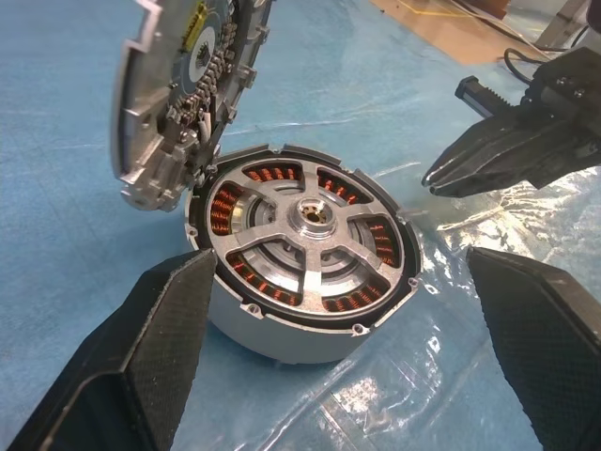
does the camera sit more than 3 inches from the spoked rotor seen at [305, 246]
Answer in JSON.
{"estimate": true}
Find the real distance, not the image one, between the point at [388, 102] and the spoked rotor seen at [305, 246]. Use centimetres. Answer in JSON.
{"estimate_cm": 24.4}
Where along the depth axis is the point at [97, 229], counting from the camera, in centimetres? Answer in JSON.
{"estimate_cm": 15.0}
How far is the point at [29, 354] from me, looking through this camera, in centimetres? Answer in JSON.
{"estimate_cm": 11.4}
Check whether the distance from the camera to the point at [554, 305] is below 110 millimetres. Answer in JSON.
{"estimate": true}
